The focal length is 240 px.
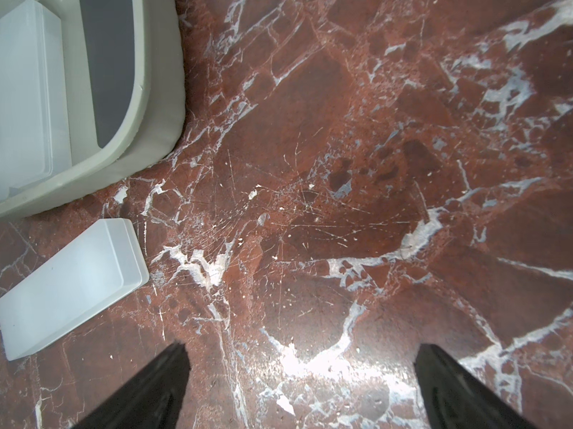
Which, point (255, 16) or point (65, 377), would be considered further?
point (65, 377)

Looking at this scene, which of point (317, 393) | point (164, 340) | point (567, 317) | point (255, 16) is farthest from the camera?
point (164, 340)

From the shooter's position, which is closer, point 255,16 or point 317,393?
point 317,393

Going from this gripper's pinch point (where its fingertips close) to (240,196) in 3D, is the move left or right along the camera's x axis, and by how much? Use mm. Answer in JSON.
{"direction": "left", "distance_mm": 46}

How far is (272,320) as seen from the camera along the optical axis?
19.8 cm

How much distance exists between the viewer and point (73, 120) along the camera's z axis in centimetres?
30.2

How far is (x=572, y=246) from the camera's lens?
0.130 metres

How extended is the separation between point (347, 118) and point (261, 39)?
0.105m

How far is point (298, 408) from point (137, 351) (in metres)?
0.170

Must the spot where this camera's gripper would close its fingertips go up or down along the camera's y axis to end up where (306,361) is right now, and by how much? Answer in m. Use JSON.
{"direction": "down", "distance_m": 0.055}

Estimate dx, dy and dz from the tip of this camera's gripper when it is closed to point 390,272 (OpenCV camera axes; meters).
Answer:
(0.067, -0.013, 0.072)

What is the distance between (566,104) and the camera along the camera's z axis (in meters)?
0.133

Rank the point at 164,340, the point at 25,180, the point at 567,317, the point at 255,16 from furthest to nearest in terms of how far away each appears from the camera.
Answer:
1. the point at 25,180
2. the point at 164,340
3. the point at 255,16
4. the point at 567,317

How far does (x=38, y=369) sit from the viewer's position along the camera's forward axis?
30.7 cm

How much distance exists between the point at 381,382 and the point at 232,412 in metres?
0.129

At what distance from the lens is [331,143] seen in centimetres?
18.6

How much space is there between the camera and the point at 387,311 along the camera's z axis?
166mm

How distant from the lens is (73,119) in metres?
0.302

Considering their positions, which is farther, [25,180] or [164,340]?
[25,180]

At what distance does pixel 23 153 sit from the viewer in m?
0.285

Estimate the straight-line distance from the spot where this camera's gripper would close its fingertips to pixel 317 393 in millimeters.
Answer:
117

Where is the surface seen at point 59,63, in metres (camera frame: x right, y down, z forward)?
(-0.272, -0.170, 0.311)

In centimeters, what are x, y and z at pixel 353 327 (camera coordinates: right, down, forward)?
(5.0, 7.8, 17.4)

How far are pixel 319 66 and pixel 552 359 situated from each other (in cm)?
23.9

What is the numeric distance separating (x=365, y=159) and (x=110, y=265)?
0.239m

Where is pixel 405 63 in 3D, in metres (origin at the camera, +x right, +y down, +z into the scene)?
(0.086, -0.101, 0.169)

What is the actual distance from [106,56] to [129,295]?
21.7 centimetres
